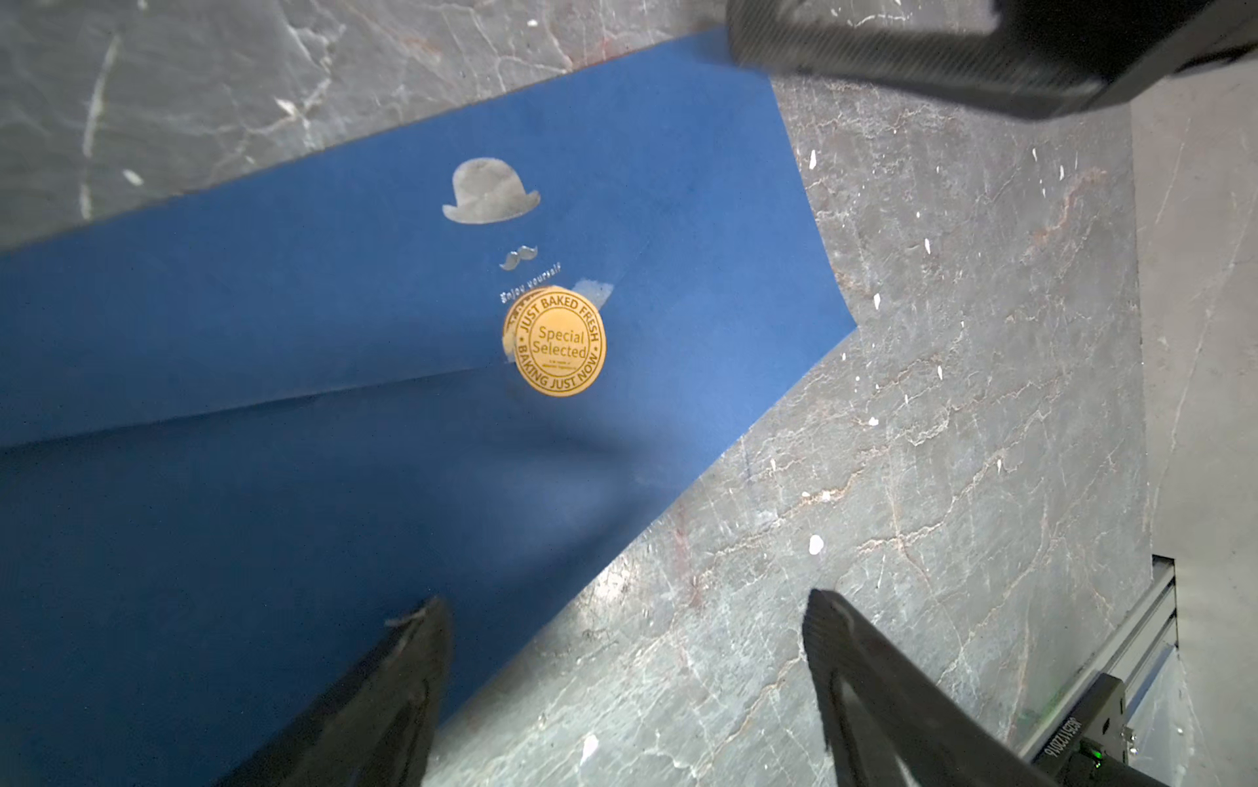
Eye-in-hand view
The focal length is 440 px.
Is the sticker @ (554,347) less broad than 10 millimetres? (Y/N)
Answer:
N
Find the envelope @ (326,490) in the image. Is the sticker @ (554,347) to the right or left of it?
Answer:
right
